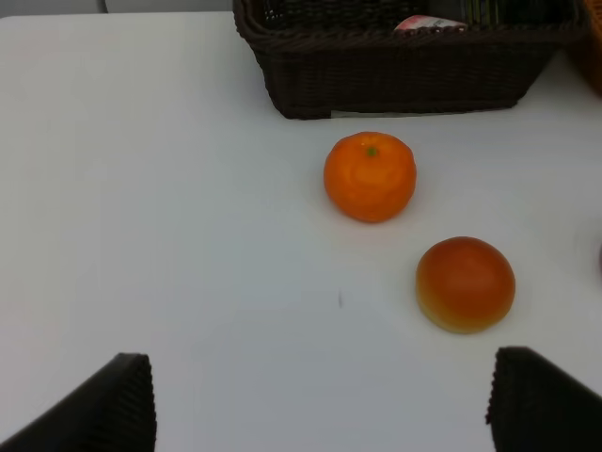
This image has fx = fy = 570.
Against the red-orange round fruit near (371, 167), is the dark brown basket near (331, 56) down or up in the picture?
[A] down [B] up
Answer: B
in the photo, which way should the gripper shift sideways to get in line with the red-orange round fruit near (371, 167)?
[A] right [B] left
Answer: A
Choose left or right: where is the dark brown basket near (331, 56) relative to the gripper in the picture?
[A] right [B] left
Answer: A
